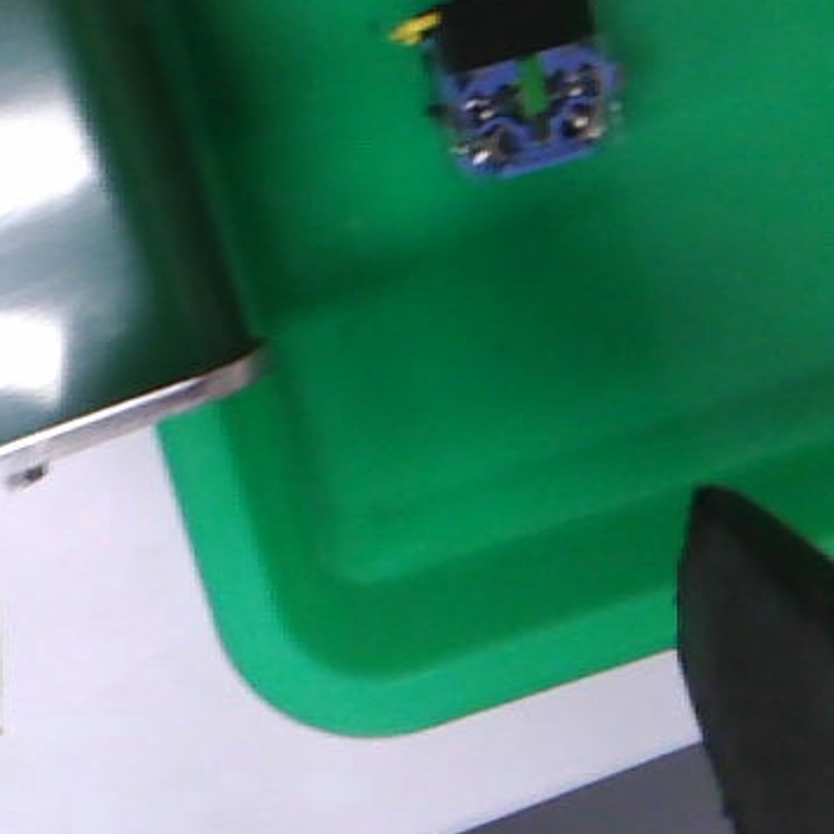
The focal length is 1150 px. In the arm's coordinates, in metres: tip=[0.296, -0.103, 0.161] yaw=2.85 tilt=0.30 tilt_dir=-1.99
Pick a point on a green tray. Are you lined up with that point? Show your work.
Green tray: at (807, 294)
Where the gripper would land: (326, 376)
Offset right in the picture ≈ 0.113 m
Offset up in the picture ≈ 0.015 m
Picture right, in the arm's axes = (cos(yaw), sin(yaw)) = (cos(2.85), sin(2.85)) = (-0.958, 0.287)
Picture up, in the arm's axes = (-sin(yaw), cos(yaw)) = (-0.287, -0.958)
Move = offset right * picture right + offset up * picture up = 0.113 * (-0.958, 0.287) + 0.015 * (-0.287, -0.958) = (-0.113, 0.018) m
New position = tip + move = (0.296, -0.103) + (-0.113, 0.018) = (0.183, -0.085) m
Length of the move = sqrt((-0.113)^2 + 0.018^2) = 0.114 m
Lined up (within 0.02 m)? 0.114 >= 0.02, so no
